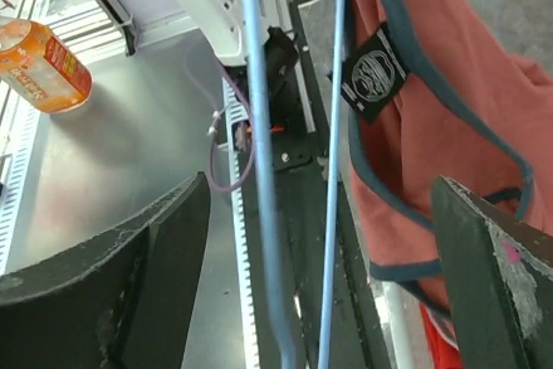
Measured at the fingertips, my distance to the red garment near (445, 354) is 34.9cm.
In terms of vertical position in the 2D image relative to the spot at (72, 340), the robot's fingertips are further up.
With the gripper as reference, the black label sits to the right.
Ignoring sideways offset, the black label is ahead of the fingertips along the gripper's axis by 10.8cm.
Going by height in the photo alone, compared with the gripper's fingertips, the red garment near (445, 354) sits lower.
